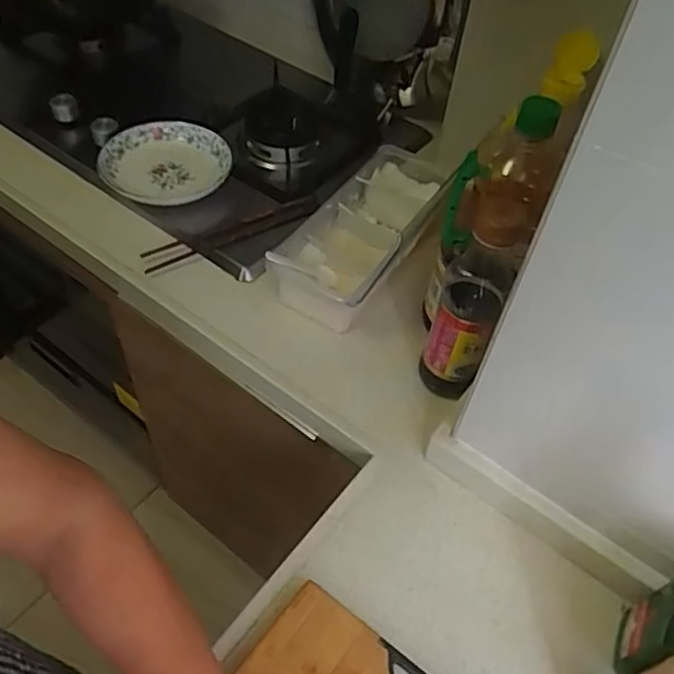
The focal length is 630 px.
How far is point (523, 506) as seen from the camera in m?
0.60

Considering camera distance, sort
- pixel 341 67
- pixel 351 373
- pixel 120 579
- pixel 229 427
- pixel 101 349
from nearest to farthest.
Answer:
pixel 120 579, pixel 351 373, pixel 229 427, pixel 341 67, pixel 101 349

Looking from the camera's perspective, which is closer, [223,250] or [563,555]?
[563,555]

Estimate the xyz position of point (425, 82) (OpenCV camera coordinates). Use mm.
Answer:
(147, -422, 1051)

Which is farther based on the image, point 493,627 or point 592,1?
point 592,1

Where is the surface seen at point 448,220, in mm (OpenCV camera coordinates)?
(121, -127, 686)

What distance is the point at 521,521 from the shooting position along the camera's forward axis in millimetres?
604

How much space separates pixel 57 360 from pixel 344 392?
900mm

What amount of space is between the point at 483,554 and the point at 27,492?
1.328 feet

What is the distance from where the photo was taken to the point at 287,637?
1.688ft

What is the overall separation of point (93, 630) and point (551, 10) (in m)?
0.84

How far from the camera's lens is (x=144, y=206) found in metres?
0.87

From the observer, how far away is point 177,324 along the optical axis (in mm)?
768

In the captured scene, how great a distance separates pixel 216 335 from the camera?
74.0cm

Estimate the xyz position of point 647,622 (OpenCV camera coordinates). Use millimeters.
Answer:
(251, 231, 512)

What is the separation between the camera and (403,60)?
1085 millimetres

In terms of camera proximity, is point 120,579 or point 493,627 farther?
point 493,627

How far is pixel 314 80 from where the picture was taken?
1.14 m

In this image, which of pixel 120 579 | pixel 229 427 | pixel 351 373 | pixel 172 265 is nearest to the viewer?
pixel 120 579

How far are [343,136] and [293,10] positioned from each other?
0.30 meters

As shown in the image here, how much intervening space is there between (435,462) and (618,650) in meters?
0.22

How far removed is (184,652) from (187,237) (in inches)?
21.58

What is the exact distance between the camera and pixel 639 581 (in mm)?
553
